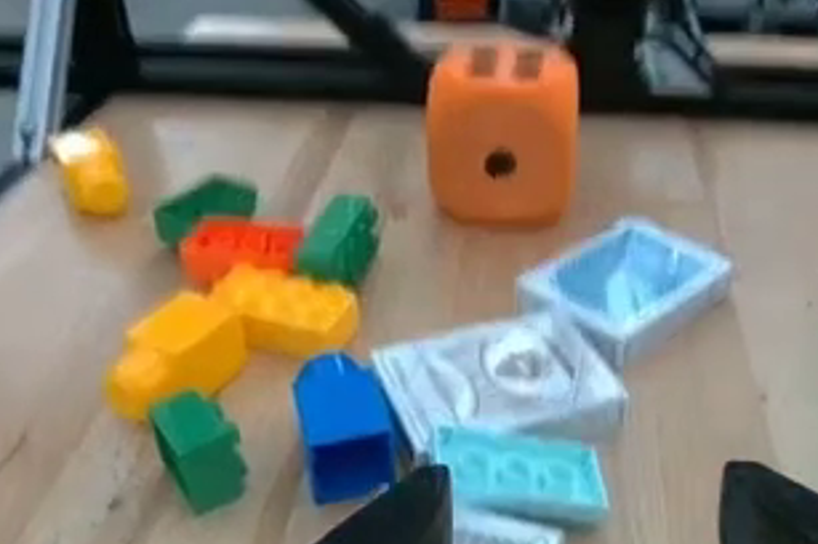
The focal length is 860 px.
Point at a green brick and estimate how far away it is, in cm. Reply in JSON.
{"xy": [195, 436], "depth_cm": 30.6}
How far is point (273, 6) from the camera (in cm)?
298.5
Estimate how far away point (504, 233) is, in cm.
48.2
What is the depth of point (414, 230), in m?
0.48
